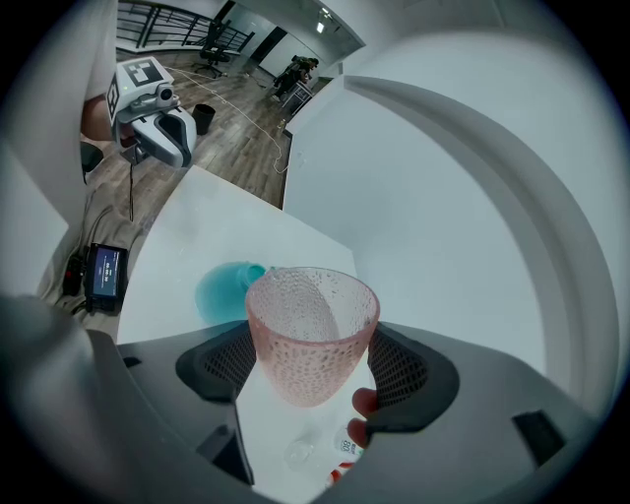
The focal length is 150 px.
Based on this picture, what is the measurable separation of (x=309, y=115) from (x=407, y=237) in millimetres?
2864

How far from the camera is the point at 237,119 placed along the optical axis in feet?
5.168

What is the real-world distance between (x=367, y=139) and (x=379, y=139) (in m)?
0.115

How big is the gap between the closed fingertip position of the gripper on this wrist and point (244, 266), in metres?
0.076

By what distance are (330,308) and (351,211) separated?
73.5 cm

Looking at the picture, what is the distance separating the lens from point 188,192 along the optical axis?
231 millimetres

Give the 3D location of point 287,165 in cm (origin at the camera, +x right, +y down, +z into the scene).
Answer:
(-35.5, -119.1, 193.9)

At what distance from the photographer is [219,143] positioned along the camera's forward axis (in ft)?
4.041

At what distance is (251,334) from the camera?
0.253 ft

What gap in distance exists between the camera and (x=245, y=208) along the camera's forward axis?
0.321m

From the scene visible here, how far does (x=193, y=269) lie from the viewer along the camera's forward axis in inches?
7.94

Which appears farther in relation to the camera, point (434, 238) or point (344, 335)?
point (434, 238)

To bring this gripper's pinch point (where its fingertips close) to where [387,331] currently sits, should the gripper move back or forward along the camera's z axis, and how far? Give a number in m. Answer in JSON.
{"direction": "back", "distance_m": 0.038}

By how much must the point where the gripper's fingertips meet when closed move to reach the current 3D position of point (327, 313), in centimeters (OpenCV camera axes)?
(1.8, -0.5, 0.0)

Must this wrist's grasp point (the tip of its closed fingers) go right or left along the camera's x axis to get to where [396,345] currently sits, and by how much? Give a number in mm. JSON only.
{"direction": "right", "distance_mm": 46}

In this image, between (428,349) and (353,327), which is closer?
(428,349)

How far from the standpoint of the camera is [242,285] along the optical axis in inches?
4.98

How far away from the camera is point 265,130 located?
193.9 cm

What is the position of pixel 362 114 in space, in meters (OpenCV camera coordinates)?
(0.446, -1.213, 1.029)

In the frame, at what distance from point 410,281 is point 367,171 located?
64.7 cm

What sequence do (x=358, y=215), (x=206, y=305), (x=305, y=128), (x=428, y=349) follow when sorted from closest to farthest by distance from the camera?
(x=428, y=349), (x=206, y=305), (x=358, y=215), (x=305, y=128)

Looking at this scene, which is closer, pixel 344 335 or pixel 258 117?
pixel 344 335

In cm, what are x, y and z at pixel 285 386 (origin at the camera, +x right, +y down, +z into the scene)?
(-1.8, 8.9, 7.6)

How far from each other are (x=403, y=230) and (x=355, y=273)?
252 mm

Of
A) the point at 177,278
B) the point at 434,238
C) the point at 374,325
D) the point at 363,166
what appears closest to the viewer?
the point at 374,325

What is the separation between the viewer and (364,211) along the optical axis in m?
0.704

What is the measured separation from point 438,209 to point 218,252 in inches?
26.94
